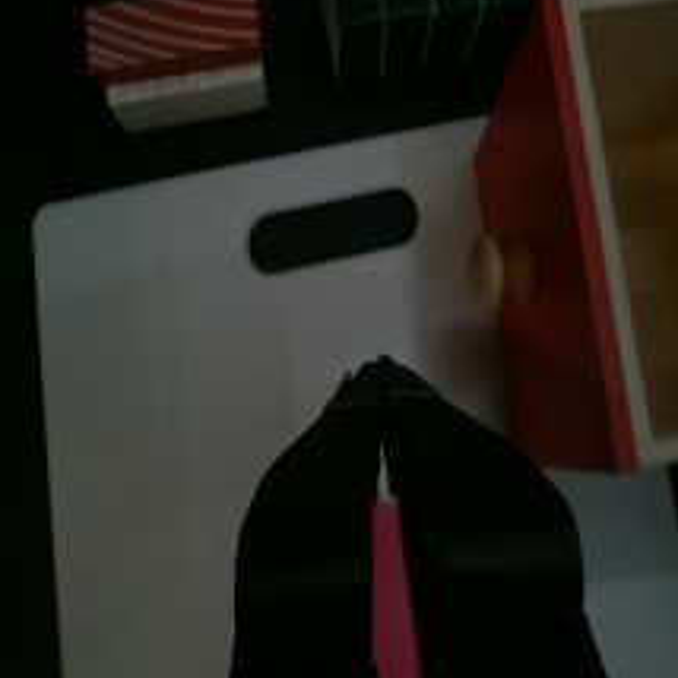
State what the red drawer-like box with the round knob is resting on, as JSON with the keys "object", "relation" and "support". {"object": "red drawer-like box", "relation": "on", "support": "white board"}
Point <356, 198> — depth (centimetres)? 28
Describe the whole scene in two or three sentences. In a dimly lit view, a dark gripper with a pink strip between its fingers points over a white board with a slot-shaped hole. A red-fronted box with a round wooden knob sits at the right. A red-and-white striped block and a dark green item with pale lines are on the dark surface beyond the board.
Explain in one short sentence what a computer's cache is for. A cache keeps frequently used data close at hand so it can be accessed faster.
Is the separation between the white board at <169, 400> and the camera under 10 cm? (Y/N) N
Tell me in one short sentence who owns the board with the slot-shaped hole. The photo doesn't show who owns it, so I can't tell.
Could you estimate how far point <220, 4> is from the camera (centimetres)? 26
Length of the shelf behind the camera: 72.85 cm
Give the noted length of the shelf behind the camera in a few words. 72.85 cm
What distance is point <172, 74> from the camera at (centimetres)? 27
